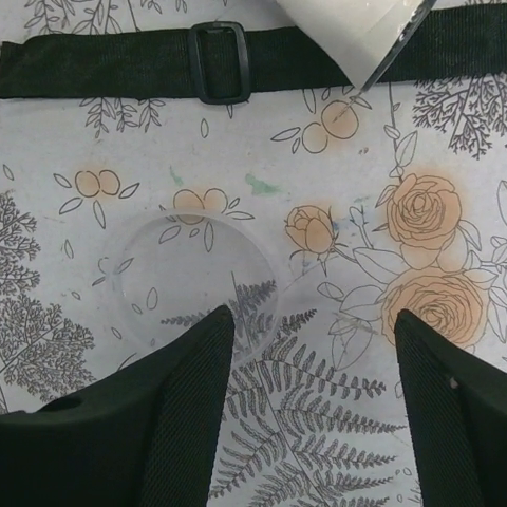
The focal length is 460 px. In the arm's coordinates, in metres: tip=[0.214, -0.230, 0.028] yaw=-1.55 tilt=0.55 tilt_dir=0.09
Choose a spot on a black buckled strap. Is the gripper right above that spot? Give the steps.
Black buckled strap: pixel (212, 62)
Where the gripper would land: (318, 288)
Offset right in the image ≈ -0.032 m
Offset up in the image ≈ 0.078 m
Image right, in the arm's axes = (cos(yaw), sin(yaw)) = (cos(-1.55), sin(-1.55)) = (0.021, -1.000)
Image up, in the arm's axes = (-sin(yaw), cos(yaw)) = (1.000, 0.021)
Move = offset right * image right + offset up * image up = -0.032 * (0.021, -1.000) + 0.078 * (1.000, 0.021) = (0.077, 0.034) m
Target = tip + move = (0.214, -0.230) + (0.077, 0.034) = (0.291, -0.196) m
Length of the move = sqrt(0.077^2 + 0.034^2) = 0.084 m
Lined up (within 0.02 m)? 0.084 >= 0.02, so no
